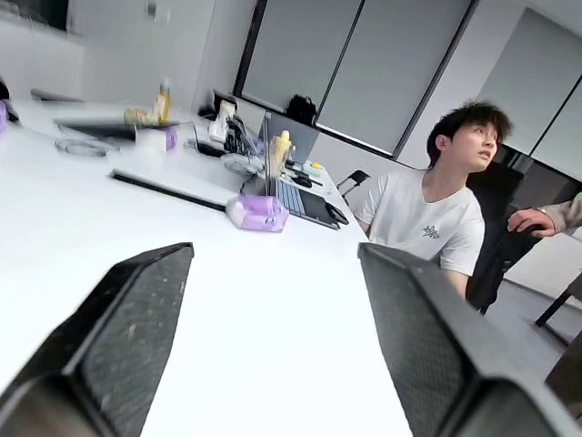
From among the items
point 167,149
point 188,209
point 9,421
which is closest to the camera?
point 9,421

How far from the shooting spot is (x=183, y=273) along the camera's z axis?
93 millimetres

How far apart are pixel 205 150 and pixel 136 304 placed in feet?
3.021

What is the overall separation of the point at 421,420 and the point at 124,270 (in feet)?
0.263

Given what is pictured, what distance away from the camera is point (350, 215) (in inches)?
36.80

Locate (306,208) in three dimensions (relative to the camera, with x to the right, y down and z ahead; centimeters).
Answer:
(6.0, -7.3, 78.9)

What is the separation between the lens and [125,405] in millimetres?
61

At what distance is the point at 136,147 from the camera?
701mm

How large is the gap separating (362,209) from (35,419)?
1.028 metres

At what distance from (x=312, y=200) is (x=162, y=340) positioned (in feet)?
2.678

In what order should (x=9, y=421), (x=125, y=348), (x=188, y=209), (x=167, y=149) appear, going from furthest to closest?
(x=167, y=149) > (x=188, y=209) > (x=125, y=348) > (x=9, y=421)

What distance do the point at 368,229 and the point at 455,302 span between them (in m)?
0.963

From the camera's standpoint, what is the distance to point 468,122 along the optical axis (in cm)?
84.1

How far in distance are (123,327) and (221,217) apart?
19.88 inches

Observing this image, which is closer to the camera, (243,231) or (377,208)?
(243,231)

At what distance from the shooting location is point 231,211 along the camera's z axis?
545mm

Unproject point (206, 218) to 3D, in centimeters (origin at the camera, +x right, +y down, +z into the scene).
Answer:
(-15.1, -3.1, 52.7)

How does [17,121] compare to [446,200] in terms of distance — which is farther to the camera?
[446,200]

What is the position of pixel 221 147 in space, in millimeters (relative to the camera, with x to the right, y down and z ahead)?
(-240, -321, 1027)

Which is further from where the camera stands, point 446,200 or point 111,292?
point 446,200

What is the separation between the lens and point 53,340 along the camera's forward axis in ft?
0.176

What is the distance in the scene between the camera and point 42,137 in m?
0.555

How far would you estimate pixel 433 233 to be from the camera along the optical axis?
0.899m
